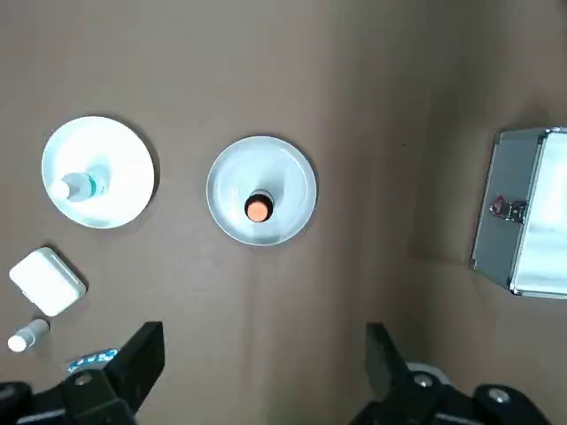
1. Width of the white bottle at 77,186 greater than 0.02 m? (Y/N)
Y
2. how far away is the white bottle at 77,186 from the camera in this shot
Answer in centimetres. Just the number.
51.1
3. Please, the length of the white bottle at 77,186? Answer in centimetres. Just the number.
8.3
